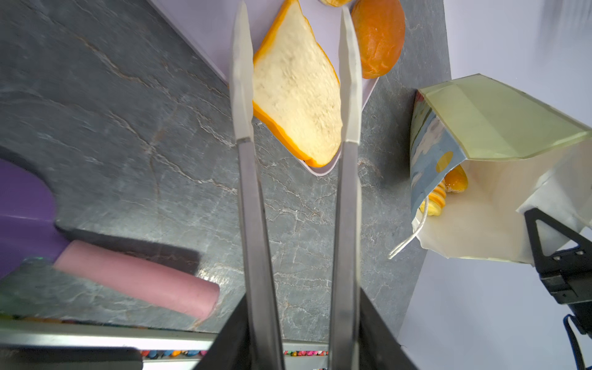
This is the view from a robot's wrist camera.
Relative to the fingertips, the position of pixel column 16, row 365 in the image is lower.
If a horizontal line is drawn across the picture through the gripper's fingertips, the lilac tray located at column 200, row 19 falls above it.
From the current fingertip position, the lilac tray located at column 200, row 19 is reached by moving 2.9 in left, 4.7 in up and 5.2 in forward.
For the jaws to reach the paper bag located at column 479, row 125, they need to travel 9.7 in right, 1.0 in up and 8.6 in forward.
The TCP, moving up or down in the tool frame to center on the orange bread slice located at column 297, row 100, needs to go 2.5 in up.
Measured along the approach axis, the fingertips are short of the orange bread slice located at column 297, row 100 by 6.1 in.
